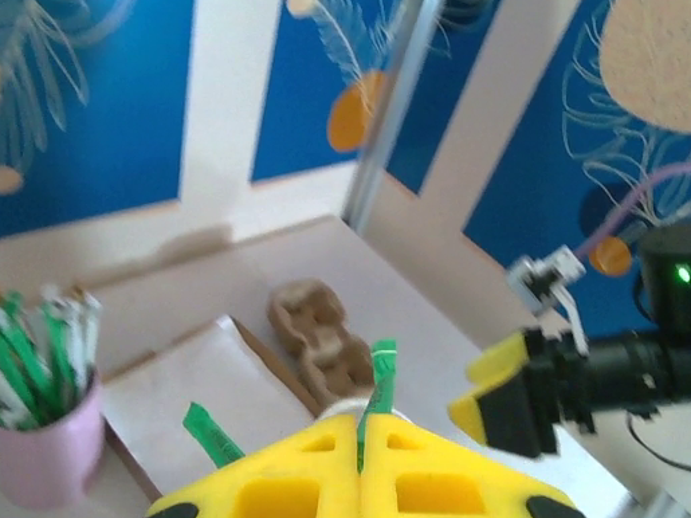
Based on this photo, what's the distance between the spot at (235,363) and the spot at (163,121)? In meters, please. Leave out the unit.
0.338

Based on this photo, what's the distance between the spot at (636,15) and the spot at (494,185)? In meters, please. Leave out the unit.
0.317

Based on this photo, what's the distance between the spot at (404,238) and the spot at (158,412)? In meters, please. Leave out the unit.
0.587

